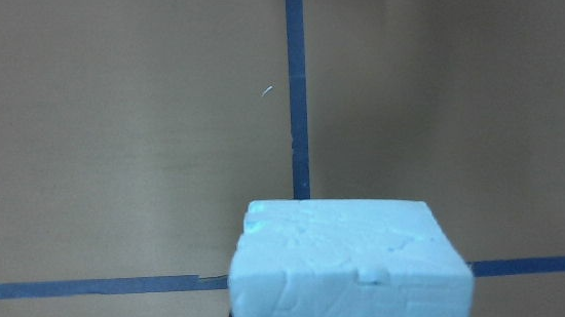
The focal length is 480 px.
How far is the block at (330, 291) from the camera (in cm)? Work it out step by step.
Real size ≈ 6.0 cm
Edges: (230, 291), (472, 291)
Apparent size = 472 − 230 = 242 px
Depth = focal length × real size / apparent size = 480 × 6.0 / 242 = 11.9 cm
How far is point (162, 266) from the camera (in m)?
0.288
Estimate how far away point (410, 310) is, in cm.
11.9
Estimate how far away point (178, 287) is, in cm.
28.9
